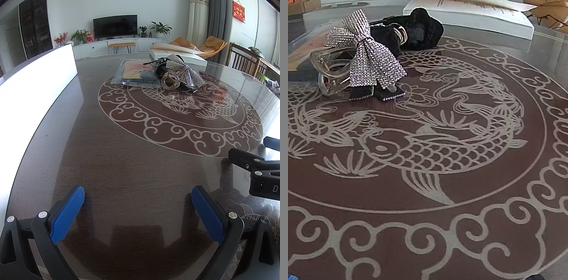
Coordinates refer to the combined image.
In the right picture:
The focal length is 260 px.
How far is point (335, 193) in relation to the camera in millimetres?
136

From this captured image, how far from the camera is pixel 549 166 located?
0.163 m

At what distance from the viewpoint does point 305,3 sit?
2.307 m

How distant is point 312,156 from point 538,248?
0.144 metres

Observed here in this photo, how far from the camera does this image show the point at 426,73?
0.244m

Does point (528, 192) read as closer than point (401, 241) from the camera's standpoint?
No

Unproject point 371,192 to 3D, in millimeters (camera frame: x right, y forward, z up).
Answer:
(-30, 138, -28)

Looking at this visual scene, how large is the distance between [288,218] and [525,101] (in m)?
0.202

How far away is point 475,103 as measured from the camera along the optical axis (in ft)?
0.691

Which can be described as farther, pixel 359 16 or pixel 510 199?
pixel 359 16

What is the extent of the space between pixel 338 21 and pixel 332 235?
1.201 feet

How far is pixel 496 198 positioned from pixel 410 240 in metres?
0.054

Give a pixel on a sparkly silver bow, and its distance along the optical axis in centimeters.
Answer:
(368, 54), 18.4 centimeters

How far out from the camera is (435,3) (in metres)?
0.407

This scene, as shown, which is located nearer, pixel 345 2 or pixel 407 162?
pixel 407 162

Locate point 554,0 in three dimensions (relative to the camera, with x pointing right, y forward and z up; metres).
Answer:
(0.899, 1.560, 1.058)

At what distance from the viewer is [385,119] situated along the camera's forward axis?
7.41 inches

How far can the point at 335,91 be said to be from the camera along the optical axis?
0.668ft

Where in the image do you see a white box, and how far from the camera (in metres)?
(471, 11), 0.377 metres
